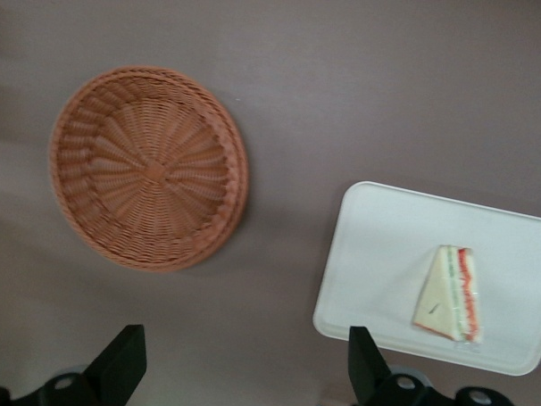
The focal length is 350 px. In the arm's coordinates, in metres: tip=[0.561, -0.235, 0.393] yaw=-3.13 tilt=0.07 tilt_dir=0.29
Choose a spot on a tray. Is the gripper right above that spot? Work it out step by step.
Tray: pixel (380, 259)
Where the gripper would land: (283, 206)
Gap right in the image ≈ 0.155 m
Gap up in the image ≈ -0.085 m
Image right, in the arm's axes = (cos(yaw), sin(yaw)) = (cos(-3.13), sin(-3.13)) = (-1.000, -0.012)
Image up, in the arm's axes = (-sin(yaw), cos(yaw)) = (0.012, -1.000)
Move = gap right × image right + gap up × image up = 0.155 × (-1.000, -0.012) + (-0.085) × (0.012, -1.000) = (-0.156, 0.083) m
Goal = tip + move = (0.561, -0.235) + (-0.156, 0.083) = (0.405, -0.152) m
Distance to move = √((-0.156)² + 0.083²) = 0.177 m
Lined up (within 0.02 m)? 0.177 ≥ 0.02, so no
